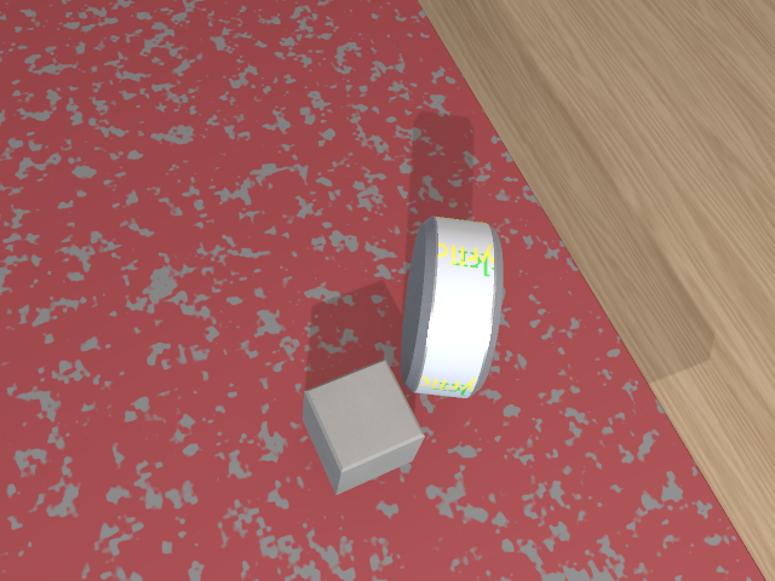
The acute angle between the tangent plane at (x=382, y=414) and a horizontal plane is 0°.
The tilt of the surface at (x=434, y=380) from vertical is 8°.
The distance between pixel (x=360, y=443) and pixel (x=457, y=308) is 7 cm.
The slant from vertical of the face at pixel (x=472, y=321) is 55°.
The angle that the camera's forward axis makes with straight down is 30°.
